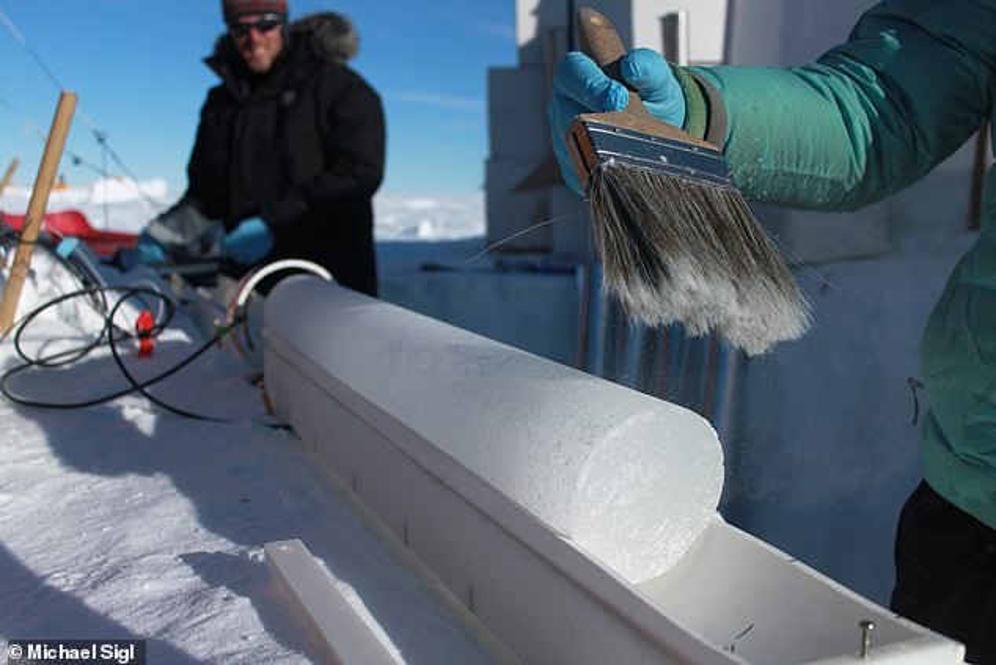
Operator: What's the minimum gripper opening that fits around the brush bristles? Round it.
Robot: 4 inches or so.
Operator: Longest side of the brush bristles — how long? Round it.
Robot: It's about 7 inches long.
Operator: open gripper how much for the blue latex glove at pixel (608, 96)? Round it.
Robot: Something like 4 inches.
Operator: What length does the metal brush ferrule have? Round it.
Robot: I'd put the metal brush ferrule at 4 inches.
